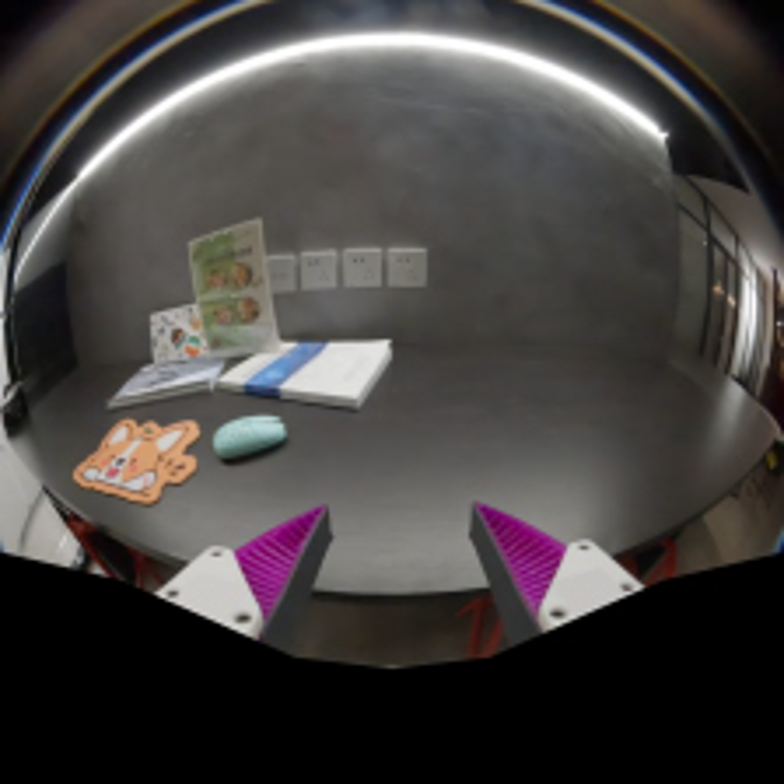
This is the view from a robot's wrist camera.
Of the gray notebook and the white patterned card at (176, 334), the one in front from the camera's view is the gray notebook.
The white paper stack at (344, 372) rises 3.3 cm from the tabletop.
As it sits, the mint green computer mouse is 3.7 cm tall.
